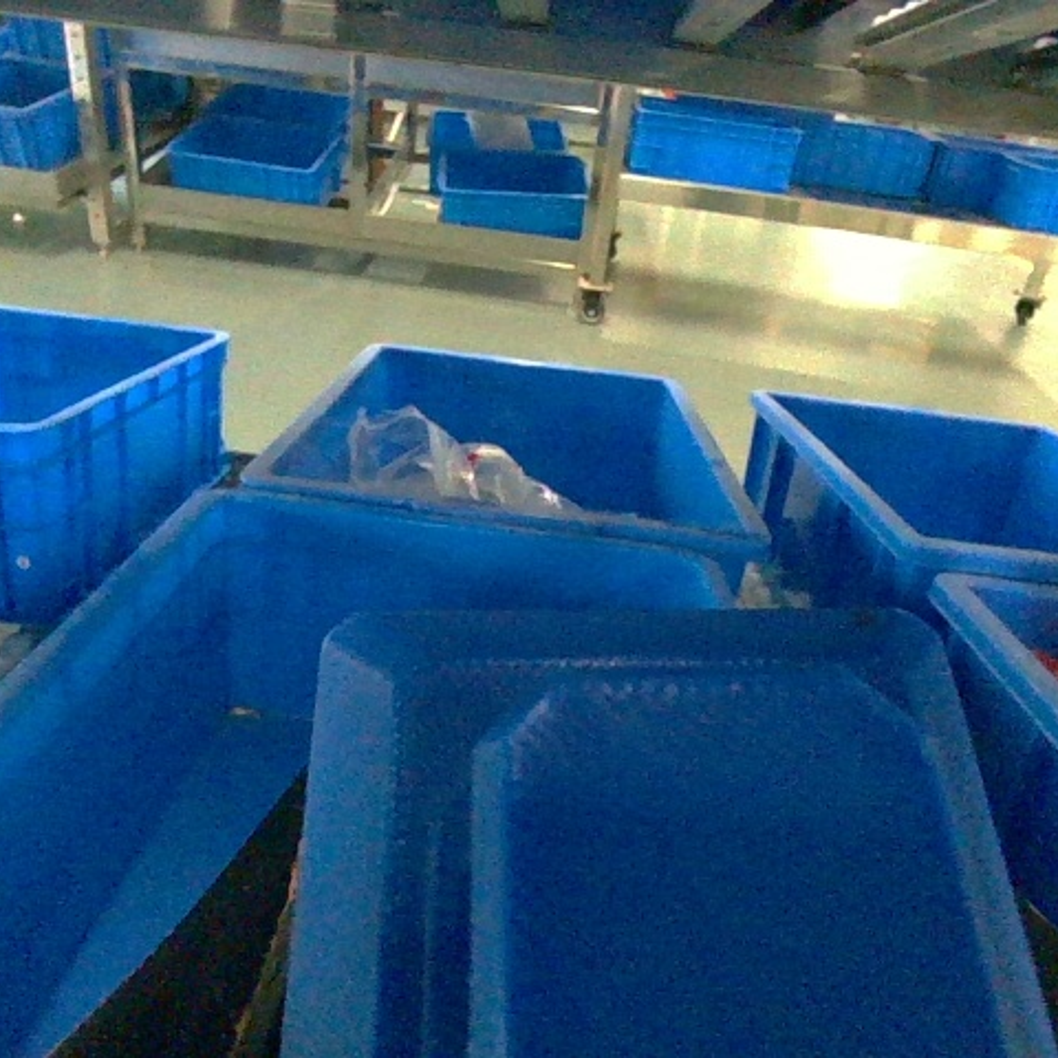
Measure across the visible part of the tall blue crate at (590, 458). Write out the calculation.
Physical size ≈ 36.4 cm
Edge pixels: (311, 403), (741, 489)
Size in the image = √((741 − 311)² + (489 − 403)²) = 439 px
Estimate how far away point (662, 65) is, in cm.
77.9
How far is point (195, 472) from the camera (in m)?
0.939
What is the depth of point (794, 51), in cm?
78.5
